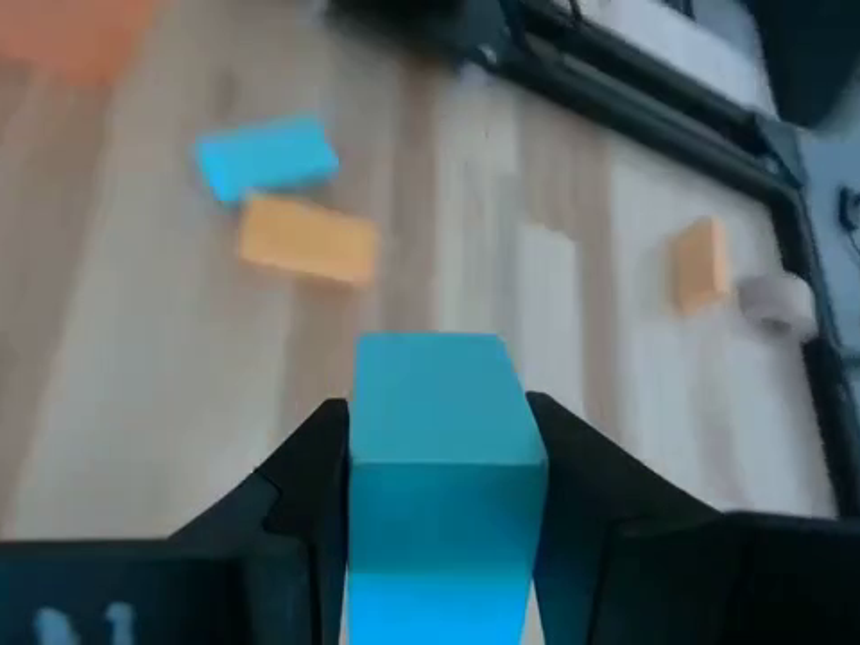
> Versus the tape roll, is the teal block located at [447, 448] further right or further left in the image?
left
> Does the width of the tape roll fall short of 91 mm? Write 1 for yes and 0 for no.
1
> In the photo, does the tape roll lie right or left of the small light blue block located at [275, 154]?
right
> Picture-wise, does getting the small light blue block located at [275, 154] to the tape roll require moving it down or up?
down
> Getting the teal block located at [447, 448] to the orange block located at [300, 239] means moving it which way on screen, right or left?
left
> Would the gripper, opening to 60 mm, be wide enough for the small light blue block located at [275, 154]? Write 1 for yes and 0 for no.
1
